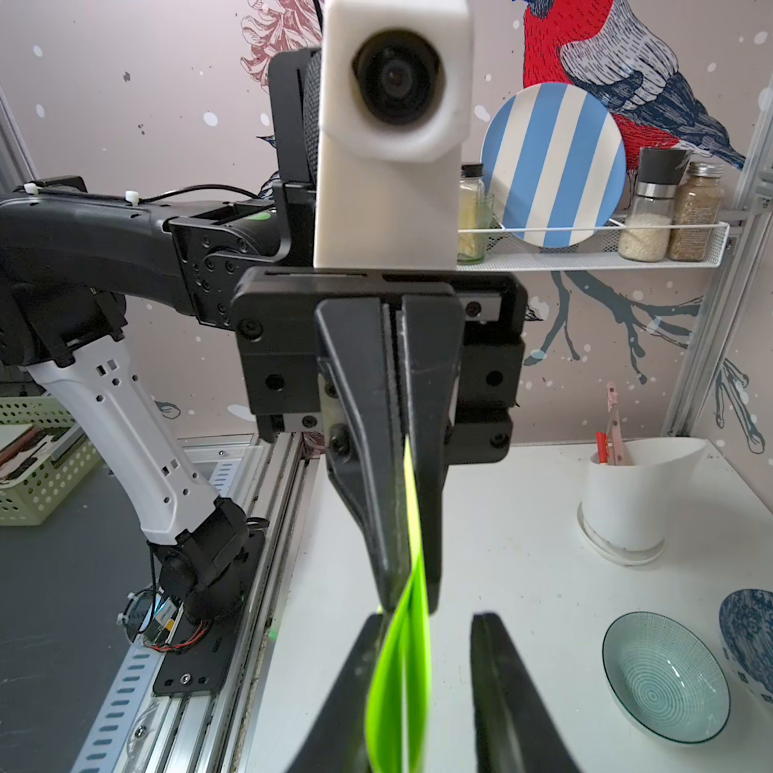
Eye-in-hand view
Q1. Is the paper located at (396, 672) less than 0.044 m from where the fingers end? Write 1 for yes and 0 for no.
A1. 1

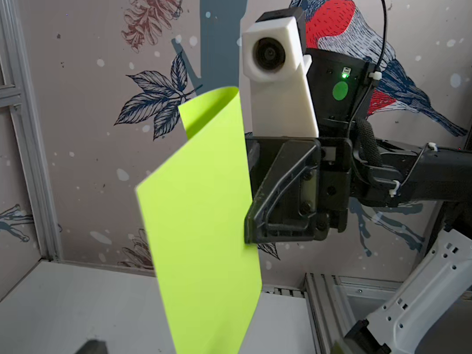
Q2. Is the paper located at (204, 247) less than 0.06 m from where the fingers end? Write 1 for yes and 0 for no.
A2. 1

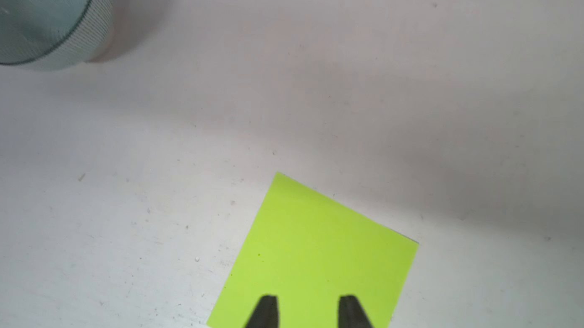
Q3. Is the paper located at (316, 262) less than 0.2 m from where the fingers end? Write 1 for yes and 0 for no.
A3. 1

